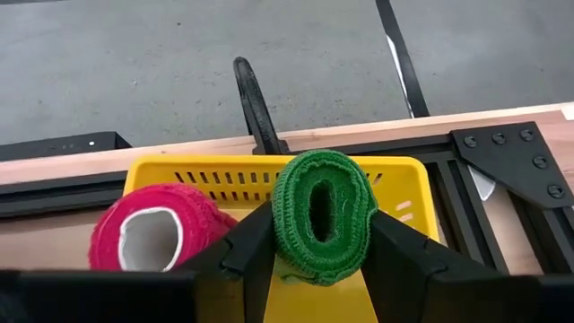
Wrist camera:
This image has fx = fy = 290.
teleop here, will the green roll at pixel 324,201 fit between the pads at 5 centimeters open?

Yes.

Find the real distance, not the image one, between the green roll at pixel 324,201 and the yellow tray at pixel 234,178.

Roughly 7.8 centimeters.

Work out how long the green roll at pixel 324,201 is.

That's around 4.1 centimeters.

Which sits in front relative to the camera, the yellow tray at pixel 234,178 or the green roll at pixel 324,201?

the green roll

